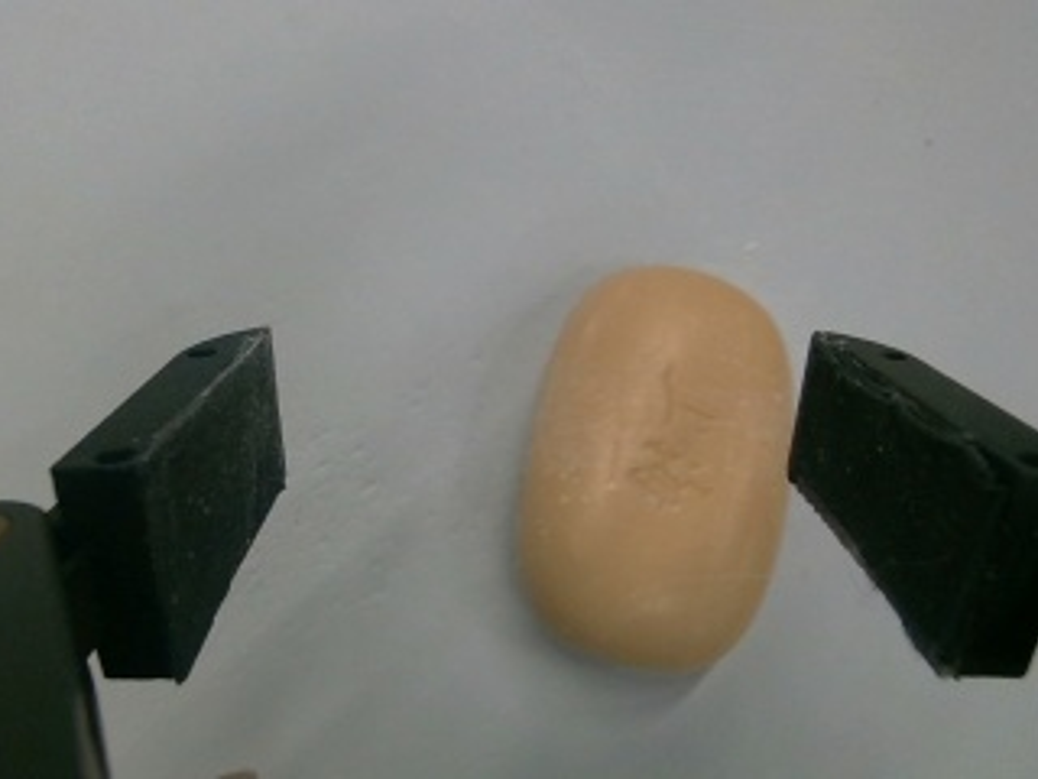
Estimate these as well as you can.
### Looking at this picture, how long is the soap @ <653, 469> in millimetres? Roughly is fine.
91

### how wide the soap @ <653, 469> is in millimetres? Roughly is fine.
57

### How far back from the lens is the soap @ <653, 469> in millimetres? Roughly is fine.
149

